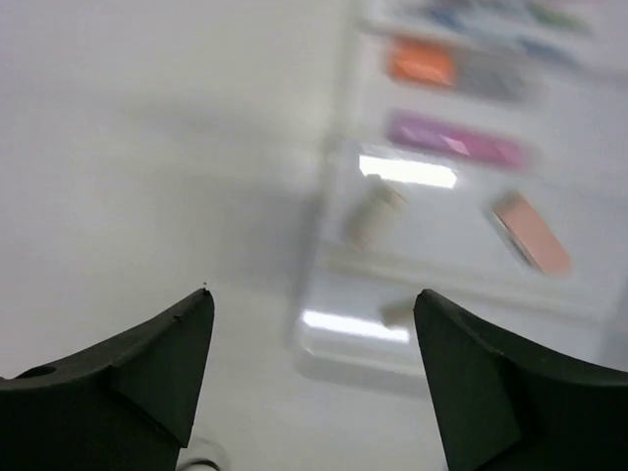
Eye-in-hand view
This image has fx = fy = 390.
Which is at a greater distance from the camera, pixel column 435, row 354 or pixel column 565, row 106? Pixel column 565, row 106, by depth.
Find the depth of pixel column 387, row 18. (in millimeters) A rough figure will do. Looks like 285 mm.
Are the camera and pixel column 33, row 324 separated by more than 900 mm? no
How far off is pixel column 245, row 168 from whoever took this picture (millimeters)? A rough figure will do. Depth: 318 mm.
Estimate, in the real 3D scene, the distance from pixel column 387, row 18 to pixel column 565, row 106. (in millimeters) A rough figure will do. My estimate is 150 mm.
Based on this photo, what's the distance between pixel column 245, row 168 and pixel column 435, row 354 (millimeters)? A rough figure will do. roughly 235 mm
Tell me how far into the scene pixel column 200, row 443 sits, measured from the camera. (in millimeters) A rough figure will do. 381 mm from the camera.
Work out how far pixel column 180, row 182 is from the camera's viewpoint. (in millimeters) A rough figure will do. The depth is 324 mm.
